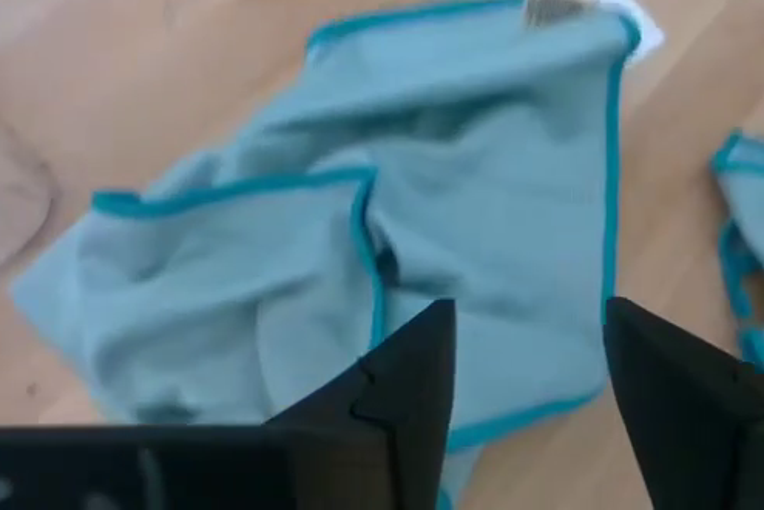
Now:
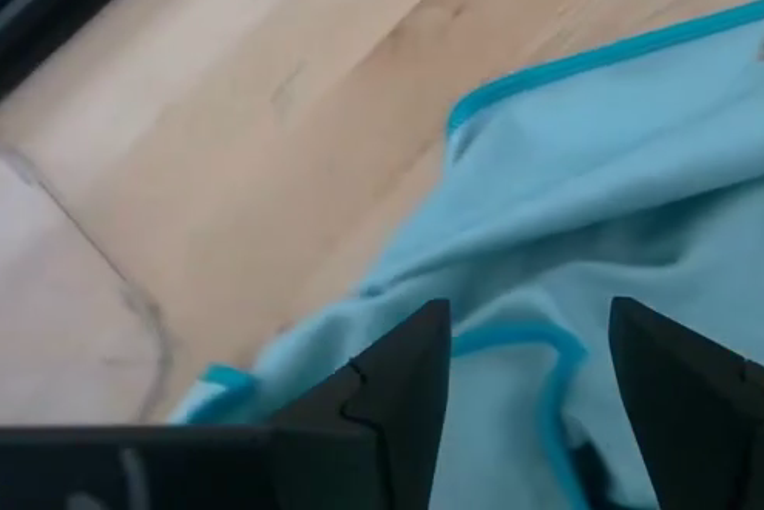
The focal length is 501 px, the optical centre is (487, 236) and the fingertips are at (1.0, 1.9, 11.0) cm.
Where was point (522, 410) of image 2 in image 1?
[341, 227]
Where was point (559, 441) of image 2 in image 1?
[368, 246]
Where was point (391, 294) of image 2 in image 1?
[256, 144]
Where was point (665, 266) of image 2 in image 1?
[449, 145]
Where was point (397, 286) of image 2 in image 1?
[261, 138]
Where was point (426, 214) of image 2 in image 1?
[286, 96]
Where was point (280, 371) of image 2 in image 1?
[166, 199]
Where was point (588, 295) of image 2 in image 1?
[394, 157]
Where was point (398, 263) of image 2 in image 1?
[264, 122]
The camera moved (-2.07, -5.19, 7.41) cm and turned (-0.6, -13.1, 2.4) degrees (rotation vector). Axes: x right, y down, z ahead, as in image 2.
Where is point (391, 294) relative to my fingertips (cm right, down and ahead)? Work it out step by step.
Match in image 1: (256, 144)
Lens distortion: small
Corrected for the turn = (256, 144) rotated by (0.6, 13.1, -2.4) degrees = (380, 152)
Disparity in y = 152 - 294 = -142 px
Pixels from centre = 152 - 236 = -84 px
Depth = (focal length · move down - pixels from centre · move ahead) / disparity = (501 · (-5.19) - (-84) · 7.41) / (-142) = (-2600.19 - (-622.44)) / (-142) = -1977.75 / (-142) = 13.9 cm
Right of the camera = (x - centre x) · depth / focal length = (391 - 487) · 13.9 / 501 = -2.7 cm
Down from the camera = (y - centre y) · depth / focal length = (294 - 236) · 13.9 / 501 = 1.6 cm
Offset = (right, down, depth) - fingertips = (-2.7, 1.6, 13.9) - (1.0, 1.9, 11.0) = (-3.7, -0.3, 2.9) cm
Between the fingers? no
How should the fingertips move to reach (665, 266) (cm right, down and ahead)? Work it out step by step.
Match in image 1: (449, 145)
Lens distortion: small
Corrected for the turn = (449, 145) rotated by (0.6, 13.1, -2.4) degrees = (560, 138)
Disparity in y = 138 - 266 = -128 px
Pixels from centre = 138 - 236 = -98 px
Depth = (focal length · move down - pixels from centre · move ahead) / disparity = (501 · (-5.19) - (-98) · 7.41) / (-128) = (-2600.19 - (-726.18)) / (-128) = -1874.01 / (-128) = 14.6 cm
Right of the camera = (x - centre x) · depth / focal length = (665 - 487) · 14.6 / 501 = 5.2 cm
Down from the camera = (y - centre y) · depth / focal length = (266 - 236) · 14.6 / 501 = 0.9 cm
Offset = (right, down, depth) - fingertips = (5.2, 0.9, 14.6) - (1.0, 1.9, 11.0) = (4.2, -1.0, 3.6) cm
Between the fingers? no
